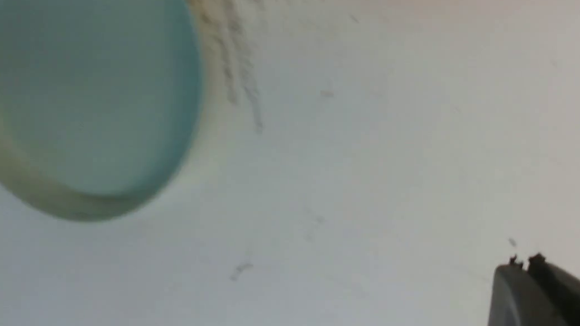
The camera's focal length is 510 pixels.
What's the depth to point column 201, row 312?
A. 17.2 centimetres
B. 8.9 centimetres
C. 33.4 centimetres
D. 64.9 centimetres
C
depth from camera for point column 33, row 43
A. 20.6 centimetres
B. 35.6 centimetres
B
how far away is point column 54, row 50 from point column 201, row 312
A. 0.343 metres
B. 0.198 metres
B
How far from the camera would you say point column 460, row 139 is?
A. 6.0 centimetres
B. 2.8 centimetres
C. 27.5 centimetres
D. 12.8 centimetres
C
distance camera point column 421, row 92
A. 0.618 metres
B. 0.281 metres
B
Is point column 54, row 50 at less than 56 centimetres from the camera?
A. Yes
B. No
A
